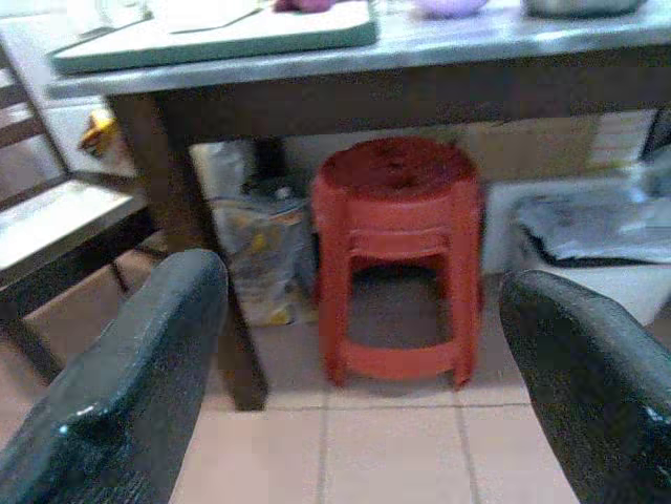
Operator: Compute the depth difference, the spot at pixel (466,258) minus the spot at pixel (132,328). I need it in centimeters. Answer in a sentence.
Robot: Relative to the camera, the spot at pixel (466,258) is deeper than the spot at pixel (132,328) by 68.7 cm.
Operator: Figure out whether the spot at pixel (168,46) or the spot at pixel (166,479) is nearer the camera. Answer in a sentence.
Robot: Measured from the camera, the closer of the spot at pixel (166,479) and the spot at pixel (168,46) is the spot at pixel (166,479).
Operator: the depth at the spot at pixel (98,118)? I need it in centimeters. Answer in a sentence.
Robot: The range from the camera to the spot at pixel (98,118) is 102.4 cm.
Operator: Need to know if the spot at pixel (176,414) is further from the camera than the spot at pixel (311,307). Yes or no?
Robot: no
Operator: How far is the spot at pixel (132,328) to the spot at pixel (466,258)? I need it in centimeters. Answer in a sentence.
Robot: The distance from the spot at pixel (132,328) to the spot at pixel (466,258) is 73.3 cm.
